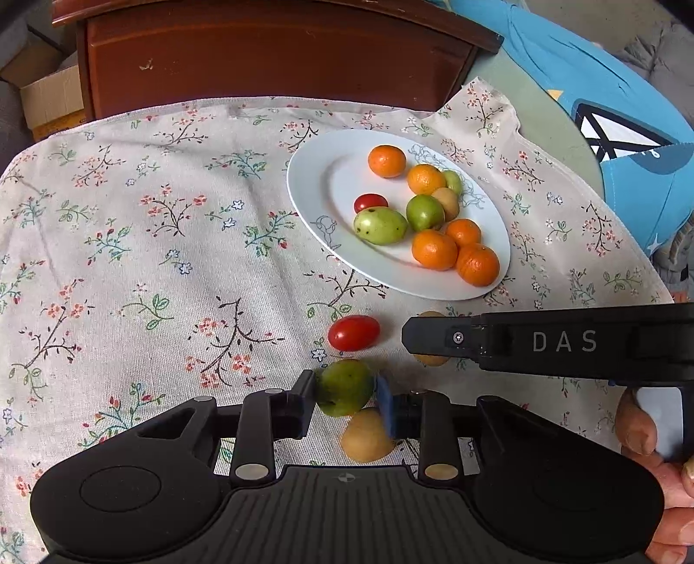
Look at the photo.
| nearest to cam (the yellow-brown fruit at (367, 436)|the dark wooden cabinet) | The yellow-brown fruit. |
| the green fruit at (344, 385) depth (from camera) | 14.4 cm. |
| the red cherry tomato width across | 2.0 cm. |
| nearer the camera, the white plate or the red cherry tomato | The red cherry tomato. |
